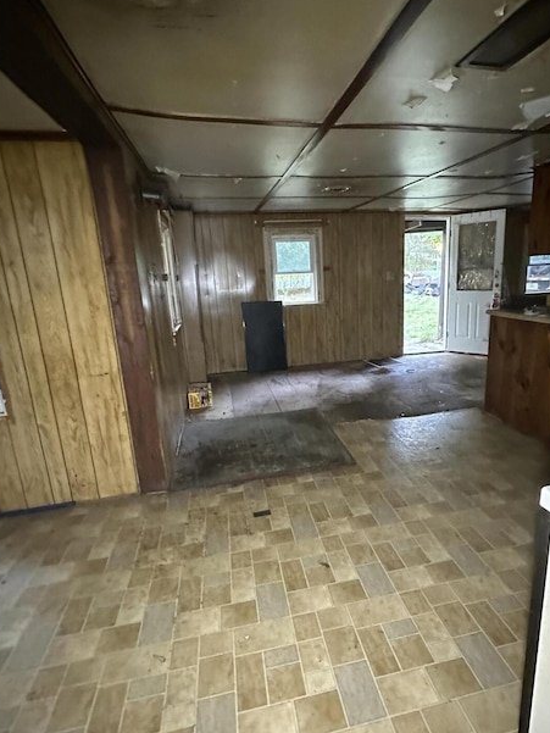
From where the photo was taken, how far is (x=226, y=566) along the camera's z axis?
2.04 metres

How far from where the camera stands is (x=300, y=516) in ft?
7.78

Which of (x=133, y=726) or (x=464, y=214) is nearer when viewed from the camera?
(x=133, y=726)

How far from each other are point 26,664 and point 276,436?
7.18 ft

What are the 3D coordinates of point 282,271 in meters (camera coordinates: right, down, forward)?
(0.15, -1.36, 5.83)

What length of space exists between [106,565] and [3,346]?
4.53 ft

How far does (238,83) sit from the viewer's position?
5.56 ft

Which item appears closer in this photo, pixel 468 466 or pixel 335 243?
pixel 468 466

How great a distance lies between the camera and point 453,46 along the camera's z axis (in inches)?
54.0

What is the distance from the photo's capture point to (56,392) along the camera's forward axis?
2.59 metres

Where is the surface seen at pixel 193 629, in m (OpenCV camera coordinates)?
(-0.33, 1.10, 1.70)

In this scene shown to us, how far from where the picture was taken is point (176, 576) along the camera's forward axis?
2.02 meters

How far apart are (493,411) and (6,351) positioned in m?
3.81

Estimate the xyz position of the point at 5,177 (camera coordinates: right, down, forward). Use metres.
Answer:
(-1.41, -1.00, 2.32)

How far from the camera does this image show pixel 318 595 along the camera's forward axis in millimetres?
1789

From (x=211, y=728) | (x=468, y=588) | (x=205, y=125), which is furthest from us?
(x=205, y=125)

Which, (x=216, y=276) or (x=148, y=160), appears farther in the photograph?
(x=216, y=276)

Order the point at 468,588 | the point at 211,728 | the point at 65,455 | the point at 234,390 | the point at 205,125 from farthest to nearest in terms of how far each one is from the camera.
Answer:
the point at 234,390
the point at 65,455
the point at 205,125
the point at 468,588
the point at 211,728

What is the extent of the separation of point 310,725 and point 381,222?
18.9 ft

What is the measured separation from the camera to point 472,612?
1597 mm

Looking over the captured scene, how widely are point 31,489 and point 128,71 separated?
2380 mm

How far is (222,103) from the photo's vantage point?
1.89 meters

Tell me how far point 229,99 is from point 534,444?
311 centimetres
